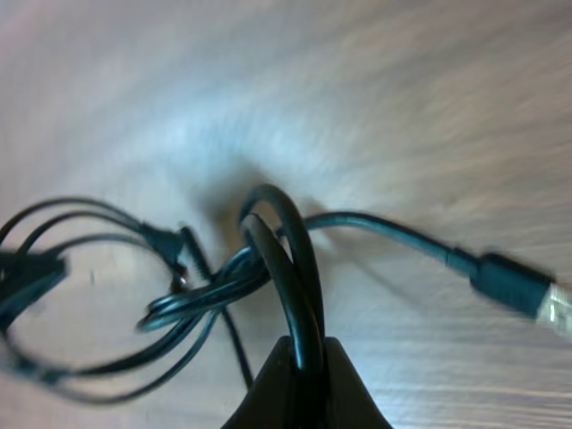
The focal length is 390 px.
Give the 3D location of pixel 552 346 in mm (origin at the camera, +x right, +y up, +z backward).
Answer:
(169, -84, -232)

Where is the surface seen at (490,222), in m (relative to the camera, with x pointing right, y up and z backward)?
(0.135, -0.005, -0.247)

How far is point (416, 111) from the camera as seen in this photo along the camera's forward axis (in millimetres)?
267

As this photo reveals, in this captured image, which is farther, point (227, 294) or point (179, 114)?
point (179, 114)

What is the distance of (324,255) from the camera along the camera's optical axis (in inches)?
12.45

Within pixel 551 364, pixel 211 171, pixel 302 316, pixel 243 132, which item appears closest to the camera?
pixel 302 316

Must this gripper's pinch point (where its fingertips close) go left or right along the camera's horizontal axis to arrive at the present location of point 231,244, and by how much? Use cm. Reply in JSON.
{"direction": "left", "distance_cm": 5.7}

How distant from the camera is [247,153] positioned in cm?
35.0

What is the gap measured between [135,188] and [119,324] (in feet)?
0.55

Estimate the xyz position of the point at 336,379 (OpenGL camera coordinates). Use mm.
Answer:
(9, -30, -69)

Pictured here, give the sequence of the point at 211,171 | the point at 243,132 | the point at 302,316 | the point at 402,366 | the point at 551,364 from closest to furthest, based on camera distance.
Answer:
the point at 302,316, the point at 551,364, the point at 402,366, the point at 243,132, the point at 211,171

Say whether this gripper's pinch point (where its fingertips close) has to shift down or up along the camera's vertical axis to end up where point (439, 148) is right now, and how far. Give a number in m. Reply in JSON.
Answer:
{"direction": "up", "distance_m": 0.080}

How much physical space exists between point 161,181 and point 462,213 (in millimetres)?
298

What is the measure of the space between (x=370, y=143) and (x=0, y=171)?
0.58 meters

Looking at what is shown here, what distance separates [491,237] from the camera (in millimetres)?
247

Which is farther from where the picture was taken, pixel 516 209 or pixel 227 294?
pixel 227 294

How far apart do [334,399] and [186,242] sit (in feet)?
1.10

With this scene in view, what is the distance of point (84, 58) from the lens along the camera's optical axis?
470 millimetres

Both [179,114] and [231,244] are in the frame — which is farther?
[179,114]

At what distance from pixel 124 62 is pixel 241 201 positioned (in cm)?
21.8

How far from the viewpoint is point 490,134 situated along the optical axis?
24.2 centimetres

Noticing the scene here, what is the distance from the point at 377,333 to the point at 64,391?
487 mm

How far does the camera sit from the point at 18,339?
0.62 m

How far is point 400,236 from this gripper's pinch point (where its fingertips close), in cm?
20.2

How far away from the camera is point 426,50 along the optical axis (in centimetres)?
26.0

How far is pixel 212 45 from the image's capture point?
0.36 m

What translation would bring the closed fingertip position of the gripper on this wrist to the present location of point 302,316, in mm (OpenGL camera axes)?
(-3, 13, 13)
